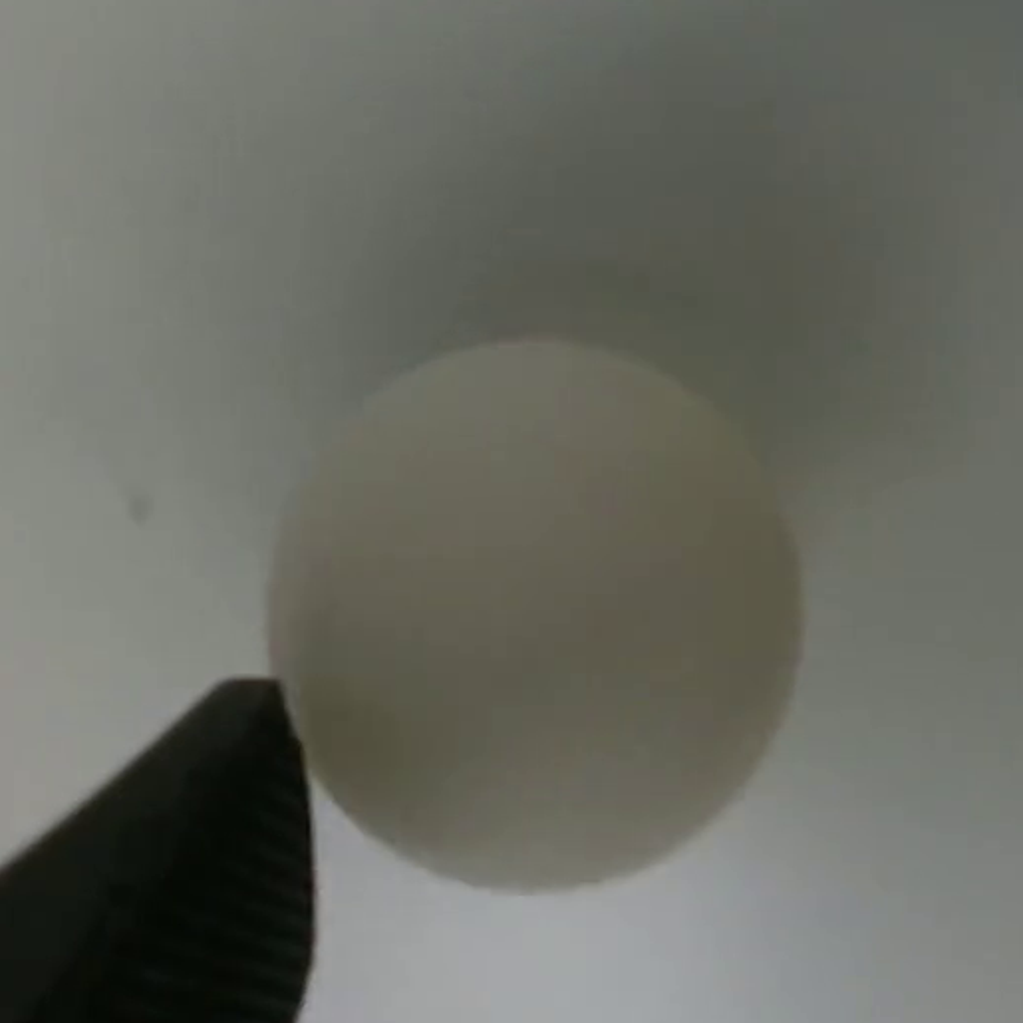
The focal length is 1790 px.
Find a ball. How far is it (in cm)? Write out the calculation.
Pixel: (535, 610)
Edges: (269, 614), (799, 614)
Apparent span = 799 - 269 = 530 px
Real span ≈ 3.8 cm
Distance = focal length * real span / apparent span = 1790 * 3.8 / 530 = 12.8 cm
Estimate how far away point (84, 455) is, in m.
0.154
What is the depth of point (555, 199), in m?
0.150
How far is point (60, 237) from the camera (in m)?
0.152
